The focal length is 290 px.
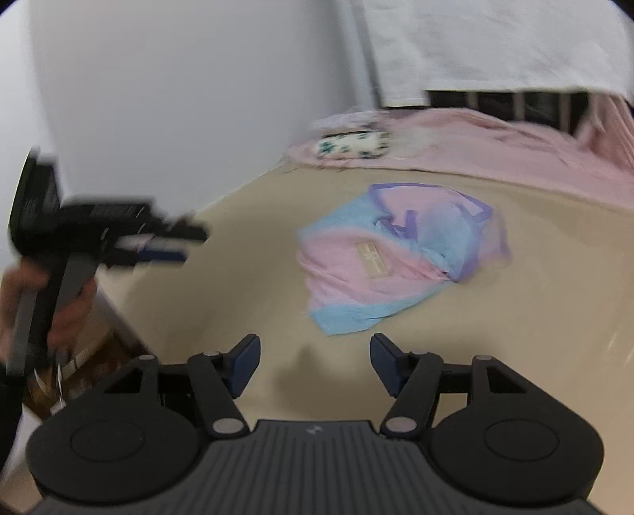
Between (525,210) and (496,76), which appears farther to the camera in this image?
(496,76)

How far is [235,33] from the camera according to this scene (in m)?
0.486

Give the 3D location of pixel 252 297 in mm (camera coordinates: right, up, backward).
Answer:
(-75, -31, -339)

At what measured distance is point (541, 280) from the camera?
0.862ft

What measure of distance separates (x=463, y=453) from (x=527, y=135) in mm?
803

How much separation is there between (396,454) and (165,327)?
1.124ft

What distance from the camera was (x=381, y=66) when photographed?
626mm

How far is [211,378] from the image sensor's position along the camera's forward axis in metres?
0.076

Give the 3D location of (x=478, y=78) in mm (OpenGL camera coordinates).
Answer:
(387, 463, -524)

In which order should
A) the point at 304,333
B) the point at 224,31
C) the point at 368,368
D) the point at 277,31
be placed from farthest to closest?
the point at 277,31 → the point at 224,31 → the point at 304,333 → the point at 368,368

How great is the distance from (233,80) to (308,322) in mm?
551

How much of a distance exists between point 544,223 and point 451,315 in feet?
0.826

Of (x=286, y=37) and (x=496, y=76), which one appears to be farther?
(x=286, y=37)

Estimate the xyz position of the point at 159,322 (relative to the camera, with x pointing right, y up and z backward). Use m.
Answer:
(-0.199, -0.065, -0.334)

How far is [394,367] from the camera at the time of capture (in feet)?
0.324

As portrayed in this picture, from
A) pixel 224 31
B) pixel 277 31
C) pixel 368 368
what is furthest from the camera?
pixel 277 31

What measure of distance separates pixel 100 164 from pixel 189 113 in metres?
0.201

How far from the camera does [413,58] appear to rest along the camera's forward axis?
57.4 cm

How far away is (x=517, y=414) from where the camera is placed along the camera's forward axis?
2.05 inches

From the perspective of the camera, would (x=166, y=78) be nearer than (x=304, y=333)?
No

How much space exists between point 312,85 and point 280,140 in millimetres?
212

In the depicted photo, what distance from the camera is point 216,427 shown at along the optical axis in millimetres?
54

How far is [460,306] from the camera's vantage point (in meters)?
0.264
